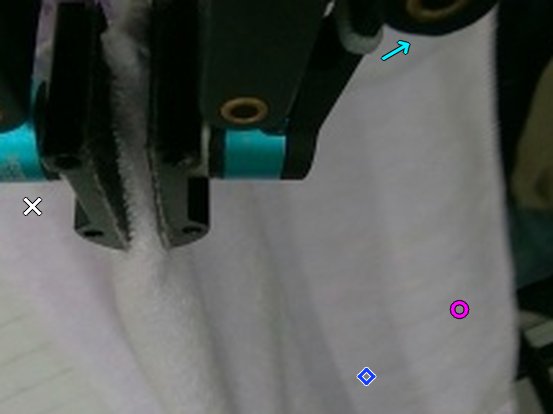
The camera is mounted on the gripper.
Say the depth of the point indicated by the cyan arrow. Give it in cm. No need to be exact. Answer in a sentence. The z-distance from the camera to the point indicated by the cyan arrow is 22 cm.
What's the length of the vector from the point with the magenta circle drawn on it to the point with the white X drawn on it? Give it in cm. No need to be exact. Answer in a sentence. A string stretched from the point with the magenta circle drawn on it to the point with the white X drawn on it would measure 22 cm.
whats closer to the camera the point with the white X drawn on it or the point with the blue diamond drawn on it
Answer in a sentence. In the depth comparison of the point with the white X drawn on it and the point with the blue diamond drawn on it, the closer one is the point with the white X drawn on it.
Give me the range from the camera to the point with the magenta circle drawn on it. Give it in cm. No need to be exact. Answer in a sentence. The distance between the camera and the point with the magenta circle drawn on it comes out to 31 cm.
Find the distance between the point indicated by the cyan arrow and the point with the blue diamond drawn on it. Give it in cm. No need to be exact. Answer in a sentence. The actual distance between the point indicated by the cyan arrow and the point with the blue diamond drawn on it is close to 18 cm.
